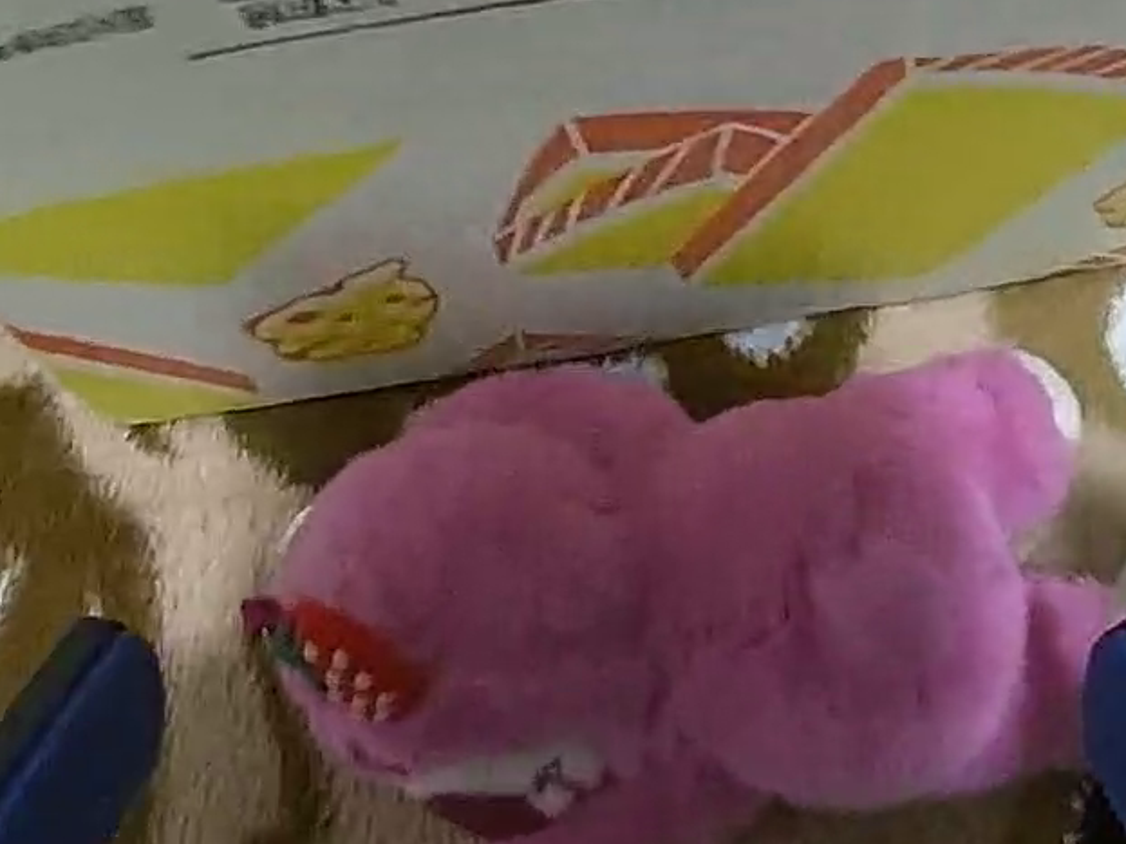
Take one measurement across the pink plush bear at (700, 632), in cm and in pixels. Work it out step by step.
Physical size ≈ 6.4 cm
Opposite edges: (616, 370), (760, 817)
Size in the image = √((760 − 616)² + (817 − 370)²) = 470 px
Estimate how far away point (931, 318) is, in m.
0.18
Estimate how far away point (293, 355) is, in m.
0.16
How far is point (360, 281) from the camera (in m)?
0.14
